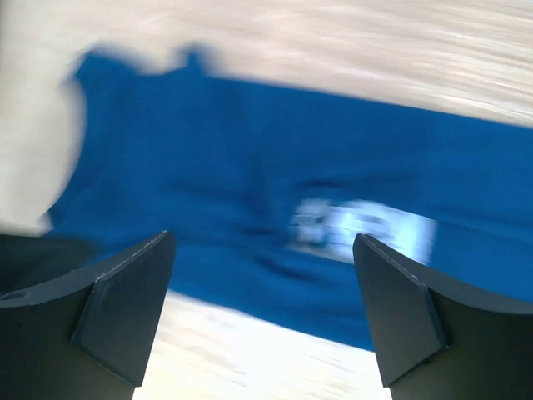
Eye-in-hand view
<question>Could you estimate how far the navy cloth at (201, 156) is from the camera? A rough figure will do.</question>
<answer>31 centimeters</answer>
<question>Which direction and how far sideways to align the fingertips with the navy cloth? A rough figure will do.</question>
<answer>6 centimeters to the left</answer>
